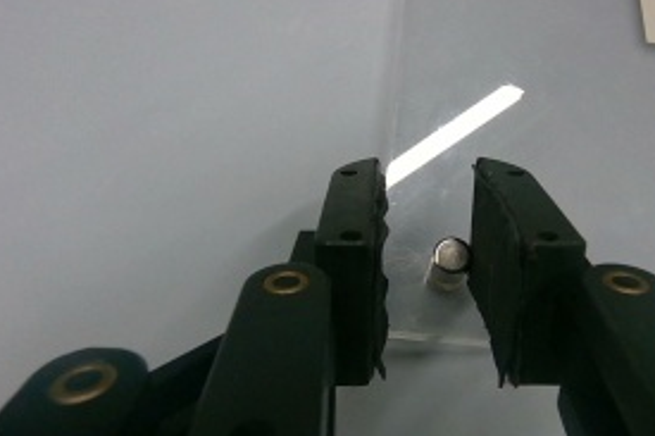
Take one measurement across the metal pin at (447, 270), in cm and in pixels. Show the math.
Real size ~ 1.1 cm
Edge pixels: (443, 289), (456, 238)
Apparent size = sqrt((456 - 443)**2 + (289 - 238)**2) = 53 px
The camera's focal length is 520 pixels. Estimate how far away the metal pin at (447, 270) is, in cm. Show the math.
Distance from the camera = focal length * real size / apparent size = 520 * 1.1 / 53 = 10.8 cm
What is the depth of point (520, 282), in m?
0.073
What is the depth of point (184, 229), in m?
0.114
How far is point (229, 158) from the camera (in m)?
0.122
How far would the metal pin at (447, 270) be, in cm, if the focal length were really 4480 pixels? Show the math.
Distance from the camera = focal length * real size / apparent size = 4480 * 1.1 / 53 = 93.0 cm
